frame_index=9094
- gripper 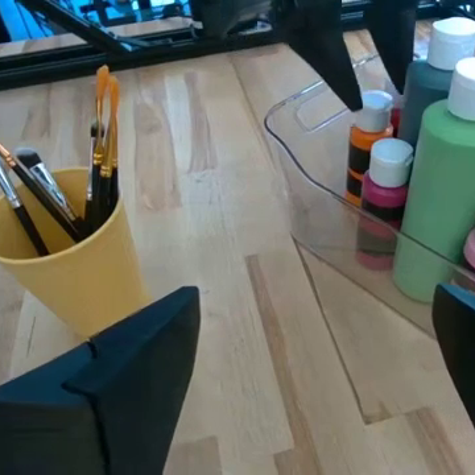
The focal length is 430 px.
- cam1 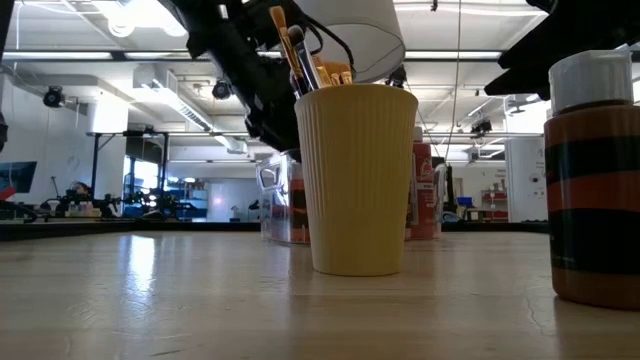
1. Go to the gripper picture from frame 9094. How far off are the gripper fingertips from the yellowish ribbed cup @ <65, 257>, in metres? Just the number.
0.174
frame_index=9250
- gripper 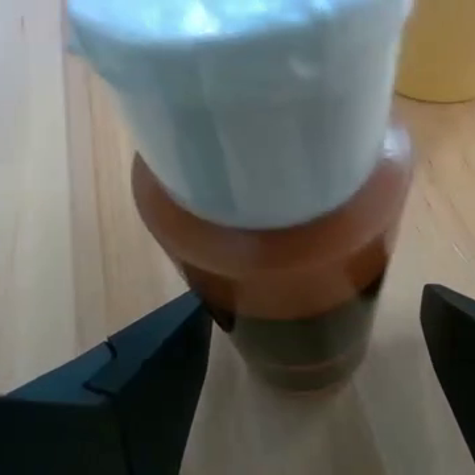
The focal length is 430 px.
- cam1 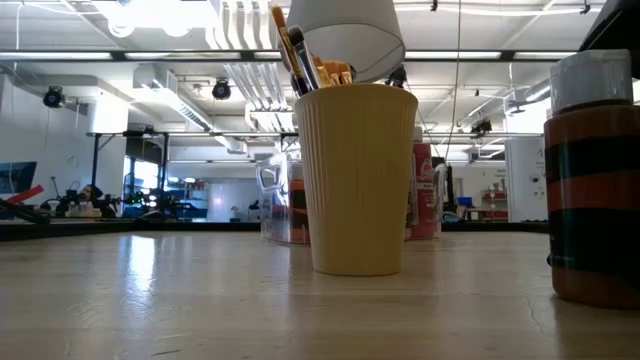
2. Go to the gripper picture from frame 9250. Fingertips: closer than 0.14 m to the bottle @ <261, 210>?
yes
